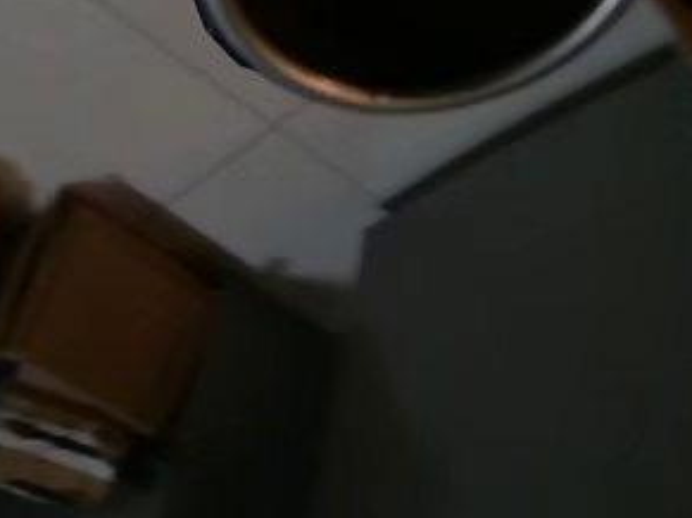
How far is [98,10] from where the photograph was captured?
3.477ft

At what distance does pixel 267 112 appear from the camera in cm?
116.6

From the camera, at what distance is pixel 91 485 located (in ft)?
4.125

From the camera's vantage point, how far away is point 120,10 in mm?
1056

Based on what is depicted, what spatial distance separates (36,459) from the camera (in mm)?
1220

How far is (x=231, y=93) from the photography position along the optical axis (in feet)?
3.760

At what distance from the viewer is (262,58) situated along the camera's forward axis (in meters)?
0.086

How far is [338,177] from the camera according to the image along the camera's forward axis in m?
1.242

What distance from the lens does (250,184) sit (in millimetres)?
1277
